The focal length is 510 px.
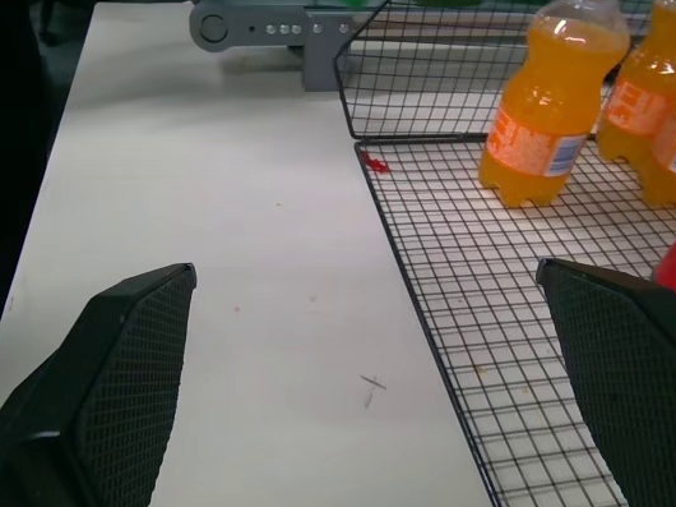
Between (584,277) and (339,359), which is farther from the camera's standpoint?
(339,359)

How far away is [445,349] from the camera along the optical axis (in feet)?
0.879

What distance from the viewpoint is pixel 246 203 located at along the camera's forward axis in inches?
13.47

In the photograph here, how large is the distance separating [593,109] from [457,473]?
23.9 cm

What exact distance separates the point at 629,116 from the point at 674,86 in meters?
0.037

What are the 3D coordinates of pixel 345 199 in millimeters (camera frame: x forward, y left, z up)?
(353, -5, 37)

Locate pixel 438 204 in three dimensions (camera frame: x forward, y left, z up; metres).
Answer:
(0.357, -0.070, 0.034)

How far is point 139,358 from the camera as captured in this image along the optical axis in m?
0.072

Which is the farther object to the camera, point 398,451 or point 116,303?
point 398,451

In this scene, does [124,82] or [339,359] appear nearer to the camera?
[339,359]

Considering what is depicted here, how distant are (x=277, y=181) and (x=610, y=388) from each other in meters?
0.304

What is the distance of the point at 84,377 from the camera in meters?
0.061

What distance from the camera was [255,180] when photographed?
362 mm

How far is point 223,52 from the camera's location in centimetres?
51.4

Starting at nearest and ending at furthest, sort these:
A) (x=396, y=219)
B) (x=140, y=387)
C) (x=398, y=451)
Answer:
(x=140, y=387), (x=398, y=451), (x=396, y=219)

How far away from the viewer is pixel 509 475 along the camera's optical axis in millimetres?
222

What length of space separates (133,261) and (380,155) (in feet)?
0.670

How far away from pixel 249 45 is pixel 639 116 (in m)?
0.309

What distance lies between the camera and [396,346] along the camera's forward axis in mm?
267

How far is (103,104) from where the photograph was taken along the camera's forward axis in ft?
1.397

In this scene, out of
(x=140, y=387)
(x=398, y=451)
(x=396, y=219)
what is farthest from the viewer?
(x=396, y=219)

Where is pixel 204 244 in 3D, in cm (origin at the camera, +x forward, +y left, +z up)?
(31.0, 8.3, 0.6)

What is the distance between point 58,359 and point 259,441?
0.572 feet
